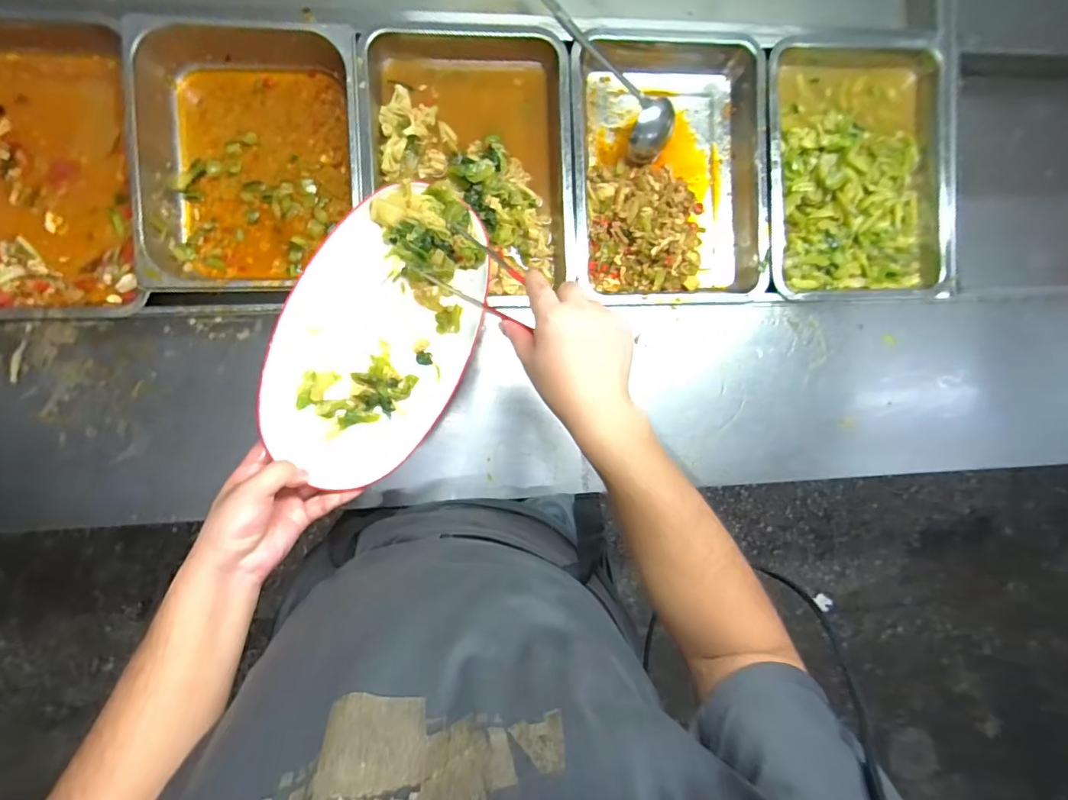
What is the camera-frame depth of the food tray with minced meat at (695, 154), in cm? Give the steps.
Edges: (668, 31), (668, 304)
Real size across the line of sight: about 36.4 cm
Size in pixels = 304 - 31 = 273 px
Focal length: about 480 px
Depth = focal length * real size / size in pixels = 480 * 36.4 / 273 = 64.0 cm
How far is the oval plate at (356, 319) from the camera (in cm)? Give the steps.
Edges: (394, 187), (320, 489)
Real size across the line of sight: about 32.4 cm
Size in pixels = sqrt((394 - 320)^2 + (489 - 187)^2) = 311 px
Depth = focal length * real size / size in pixels = 480 * 32.4 / 311 = 50.0 cm
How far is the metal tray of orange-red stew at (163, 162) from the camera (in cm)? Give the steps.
Edges: (244, 22), (244, 291)
Real size across the line of sight: about 33.3 cm
Size in pixels = 291 - 22 = 269 px
Depth = focal length * real size / size in pixels = 480 * 33.3 / 269 = 59.4 cm
